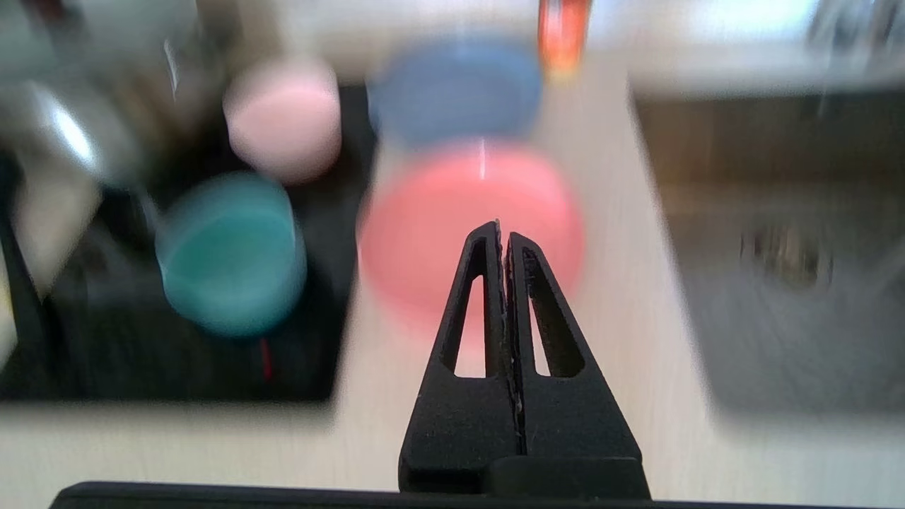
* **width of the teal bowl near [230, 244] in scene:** 5.2 inches.
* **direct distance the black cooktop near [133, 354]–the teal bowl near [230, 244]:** 5.1 inches.
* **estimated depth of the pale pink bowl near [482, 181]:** 19.2 inches.
